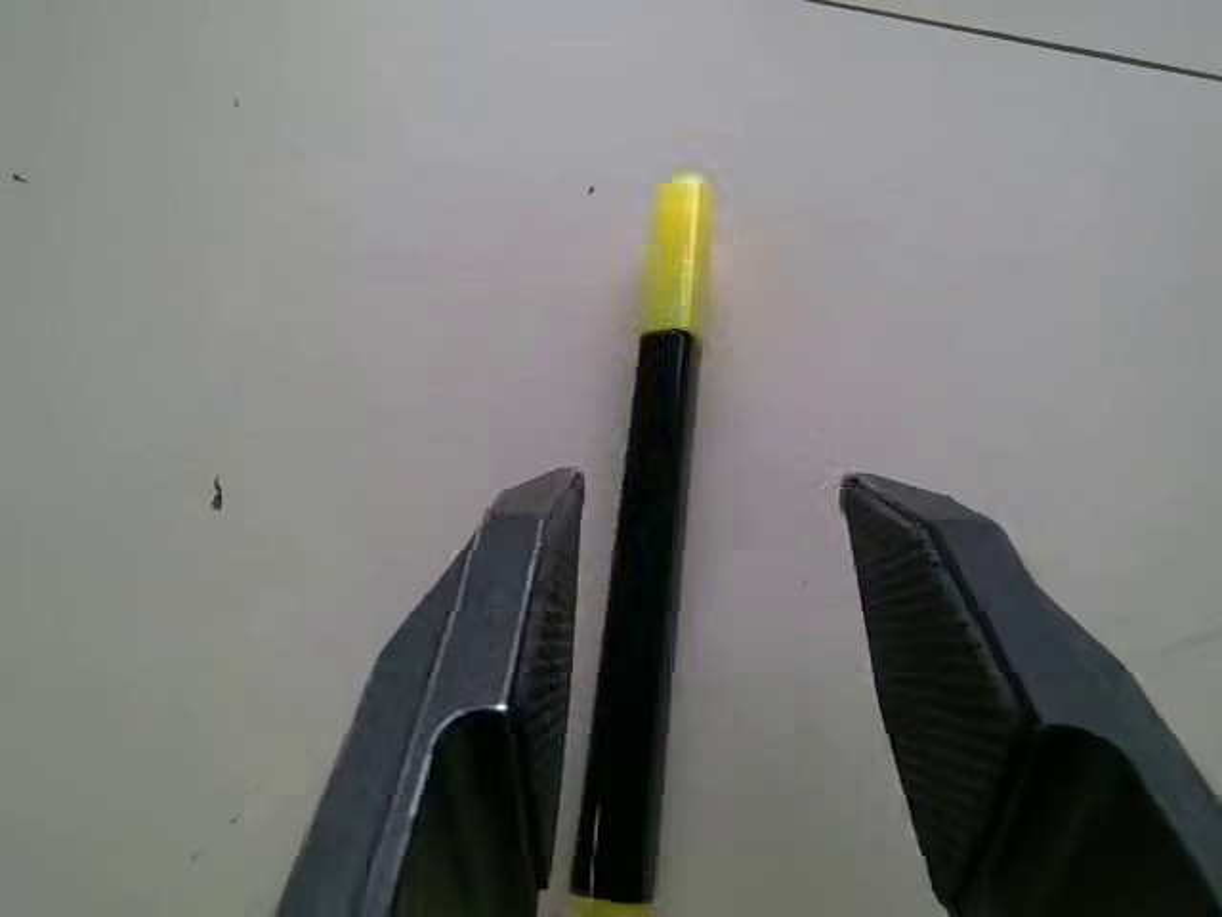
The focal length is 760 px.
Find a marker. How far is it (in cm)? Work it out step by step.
Location: (640, 614)
Edge pixels: (615, 543), (683, 549)
Apparent size = √((683 - 615)² + (549 - 543)²) = 68 px
True size ≈ 1.1 cm
Depth = focal length · true size / apparent size = 760 · 1.1 / 68 = 12.3 cm
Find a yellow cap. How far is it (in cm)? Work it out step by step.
Location: (678, 258)
Edge pixels: (641, 251), (712, 256)
Apparent size = √((712 - 641)² + (256 - 251)²) = 71 px
True size ≈ 1.3 cm
Depth = focal length · true size / apparent size = 760 · 1.3 / 71 = 13.9 cm
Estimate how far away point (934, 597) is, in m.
0.07
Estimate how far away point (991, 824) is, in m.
0.06
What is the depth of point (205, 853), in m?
0.11
